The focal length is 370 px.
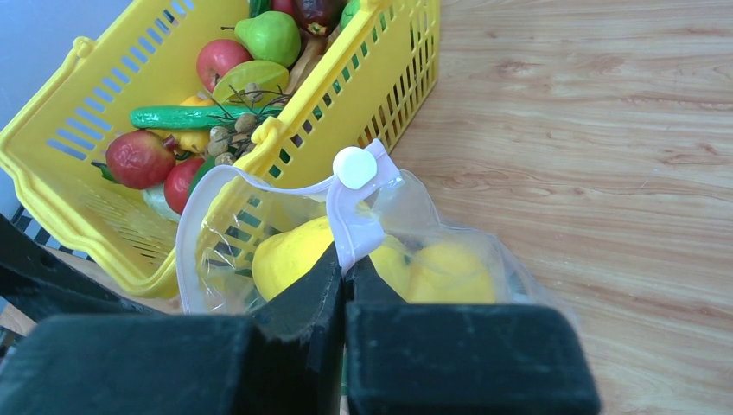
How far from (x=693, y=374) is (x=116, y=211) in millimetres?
596

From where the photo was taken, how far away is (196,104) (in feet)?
1.647

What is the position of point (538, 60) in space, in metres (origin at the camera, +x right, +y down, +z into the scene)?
(0.248, -0.205, 0.519)

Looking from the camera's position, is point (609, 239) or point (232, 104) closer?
point (609, 239)

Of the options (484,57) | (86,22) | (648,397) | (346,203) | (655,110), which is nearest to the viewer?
(346,203)

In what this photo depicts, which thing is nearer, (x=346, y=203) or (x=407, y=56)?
(x=346, y=203)

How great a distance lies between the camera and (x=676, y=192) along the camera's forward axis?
400 millimetres

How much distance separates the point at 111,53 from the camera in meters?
0.432

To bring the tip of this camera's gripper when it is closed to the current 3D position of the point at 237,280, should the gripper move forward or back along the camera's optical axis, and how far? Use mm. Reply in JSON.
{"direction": "forward", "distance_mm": 110}

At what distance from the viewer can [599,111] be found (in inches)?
18.21

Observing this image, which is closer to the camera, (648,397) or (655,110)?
(648,397)

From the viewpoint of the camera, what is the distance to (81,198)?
37.6cm

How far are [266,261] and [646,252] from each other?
0.389 metres

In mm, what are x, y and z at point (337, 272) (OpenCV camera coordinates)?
(-8, 20, 112)

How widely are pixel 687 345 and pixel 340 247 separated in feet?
1.309

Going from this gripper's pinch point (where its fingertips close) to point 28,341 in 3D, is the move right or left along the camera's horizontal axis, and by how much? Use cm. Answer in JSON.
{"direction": "left", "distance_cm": 2.4}

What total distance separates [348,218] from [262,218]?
0.154 metres

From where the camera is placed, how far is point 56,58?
686 mm

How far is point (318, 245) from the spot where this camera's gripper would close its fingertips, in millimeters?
54

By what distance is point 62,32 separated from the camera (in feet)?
2.259

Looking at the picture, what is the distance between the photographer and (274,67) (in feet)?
1.508

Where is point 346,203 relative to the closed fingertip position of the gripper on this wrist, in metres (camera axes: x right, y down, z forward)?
(0.000, -0.019, -0.009)

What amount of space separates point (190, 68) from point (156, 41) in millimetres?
53

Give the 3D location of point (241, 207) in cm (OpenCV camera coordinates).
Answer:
(-8.6, 0.2, 26.3)

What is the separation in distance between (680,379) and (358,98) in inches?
15.67

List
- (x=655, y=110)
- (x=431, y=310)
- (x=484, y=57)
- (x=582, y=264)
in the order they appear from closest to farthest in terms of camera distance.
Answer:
(x=431, y=310) → (x=582, y=264) → (x=655, y=110) → (x=484, y=57)

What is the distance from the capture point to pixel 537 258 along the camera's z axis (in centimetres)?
41.4
